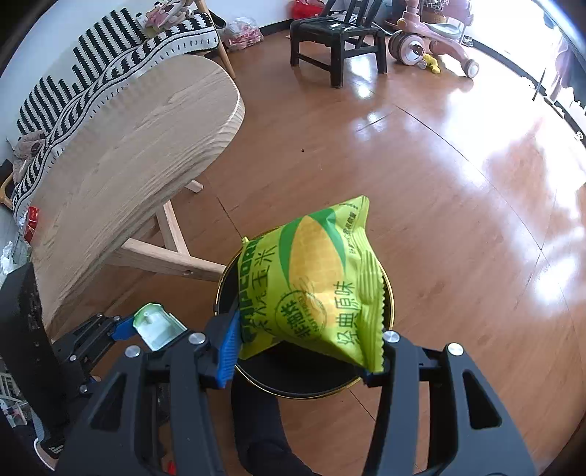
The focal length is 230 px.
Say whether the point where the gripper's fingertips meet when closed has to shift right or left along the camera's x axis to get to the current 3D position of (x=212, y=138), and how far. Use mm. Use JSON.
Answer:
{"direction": "left", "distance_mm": 67}

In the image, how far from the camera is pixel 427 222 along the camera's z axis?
55.5 cm

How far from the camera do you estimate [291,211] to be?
631 mm

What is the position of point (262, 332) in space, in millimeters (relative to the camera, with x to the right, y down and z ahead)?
(-14, 41, 94)

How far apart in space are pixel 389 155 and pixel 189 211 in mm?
686

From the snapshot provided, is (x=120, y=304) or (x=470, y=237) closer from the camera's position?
(x=470, y=237)

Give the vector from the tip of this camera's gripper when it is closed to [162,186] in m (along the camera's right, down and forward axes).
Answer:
(-0.103, -0.078, 0.023)

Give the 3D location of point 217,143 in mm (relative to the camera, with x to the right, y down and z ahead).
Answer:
(-62, -79, 166)

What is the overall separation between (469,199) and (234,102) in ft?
2.382

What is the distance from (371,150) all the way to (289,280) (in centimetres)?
71.1

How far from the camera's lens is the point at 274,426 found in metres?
0.354

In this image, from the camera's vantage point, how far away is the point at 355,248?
9.4cm

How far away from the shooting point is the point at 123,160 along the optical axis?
0.609 feet

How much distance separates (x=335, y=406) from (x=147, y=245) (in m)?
0.523

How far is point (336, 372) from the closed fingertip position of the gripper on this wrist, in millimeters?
203

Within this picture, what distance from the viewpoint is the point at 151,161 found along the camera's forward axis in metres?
0.169

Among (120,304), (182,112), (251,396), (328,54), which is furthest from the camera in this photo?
(328,54)

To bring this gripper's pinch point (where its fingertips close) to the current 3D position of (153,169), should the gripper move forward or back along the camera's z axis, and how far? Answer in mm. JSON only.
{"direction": "forward", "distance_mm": 34}

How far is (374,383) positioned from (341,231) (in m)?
0.064

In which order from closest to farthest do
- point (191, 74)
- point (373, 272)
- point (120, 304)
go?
point (373, 272)
point (191, 74)
point (120, 304)

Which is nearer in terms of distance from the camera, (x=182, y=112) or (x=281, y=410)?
(x=182, y=112)

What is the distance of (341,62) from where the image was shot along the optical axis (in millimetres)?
729

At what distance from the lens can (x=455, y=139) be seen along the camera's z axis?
0.648 metres

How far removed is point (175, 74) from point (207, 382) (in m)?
0.420

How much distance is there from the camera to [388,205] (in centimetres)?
59.2

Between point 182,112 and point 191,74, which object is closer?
point 182,112

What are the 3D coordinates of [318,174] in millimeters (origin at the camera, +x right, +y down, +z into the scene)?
(74, -200, 666)
